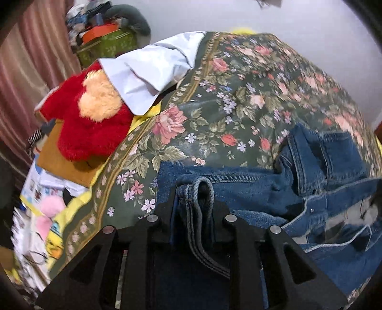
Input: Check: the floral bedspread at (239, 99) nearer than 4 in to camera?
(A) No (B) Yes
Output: (A)
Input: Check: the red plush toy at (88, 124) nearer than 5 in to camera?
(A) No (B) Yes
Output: (A)
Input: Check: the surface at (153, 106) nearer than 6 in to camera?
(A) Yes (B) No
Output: (B)
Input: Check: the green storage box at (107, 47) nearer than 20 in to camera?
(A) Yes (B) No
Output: (B)
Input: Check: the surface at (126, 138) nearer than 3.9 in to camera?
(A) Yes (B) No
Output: (B)
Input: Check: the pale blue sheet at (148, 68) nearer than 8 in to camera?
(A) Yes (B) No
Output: (B)
